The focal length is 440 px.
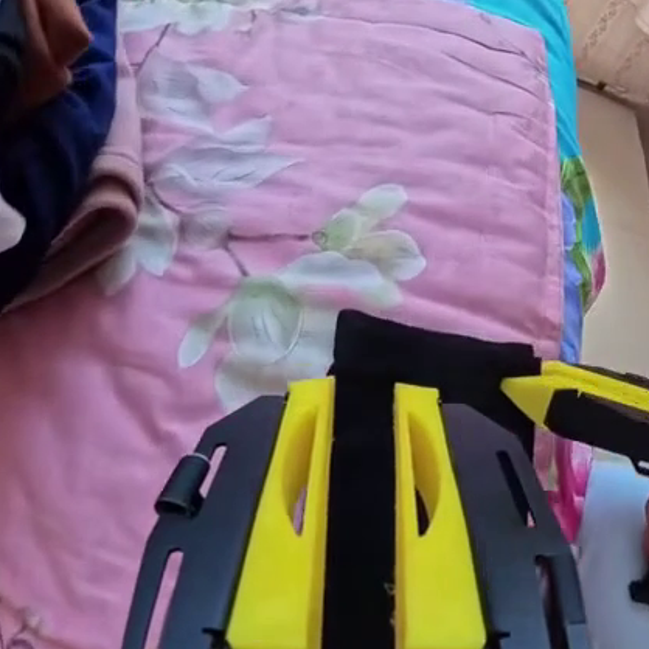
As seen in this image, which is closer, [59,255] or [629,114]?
[59,255]

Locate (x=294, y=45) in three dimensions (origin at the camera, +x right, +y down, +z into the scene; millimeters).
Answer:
(-32, -253, 358)

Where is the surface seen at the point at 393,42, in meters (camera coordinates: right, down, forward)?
(0.058, -0.263, 0.360)

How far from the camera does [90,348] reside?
257 mm

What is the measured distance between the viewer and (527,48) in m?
0.371

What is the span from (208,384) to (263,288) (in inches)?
2.64

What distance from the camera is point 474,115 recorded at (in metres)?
0.326

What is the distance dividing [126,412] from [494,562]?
0.762 ft

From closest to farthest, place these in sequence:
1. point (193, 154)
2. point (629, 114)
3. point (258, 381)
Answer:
point (258, 381)
point (193, 154)
point (629, 114)

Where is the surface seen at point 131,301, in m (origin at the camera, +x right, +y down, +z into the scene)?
(-0.123, -0.017, 0.267)

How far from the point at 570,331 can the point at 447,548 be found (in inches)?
10.39

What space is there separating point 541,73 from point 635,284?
101.4 centimetres

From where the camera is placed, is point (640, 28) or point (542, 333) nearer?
point (542, 333)

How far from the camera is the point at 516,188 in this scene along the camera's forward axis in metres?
0.301

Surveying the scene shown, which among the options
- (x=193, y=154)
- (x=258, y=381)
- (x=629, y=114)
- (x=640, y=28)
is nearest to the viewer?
(x=258, y=381)

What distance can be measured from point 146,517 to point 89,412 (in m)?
0.074

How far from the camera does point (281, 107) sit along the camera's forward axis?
12.84 inches

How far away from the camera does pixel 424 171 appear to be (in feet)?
0.992

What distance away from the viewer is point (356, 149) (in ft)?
1.016

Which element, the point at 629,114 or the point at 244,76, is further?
the point at 629,114

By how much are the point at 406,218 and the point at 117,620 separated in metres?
0.307

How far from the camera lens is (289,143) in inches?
12.27

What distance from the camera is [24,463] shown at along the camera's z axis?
0.231 m
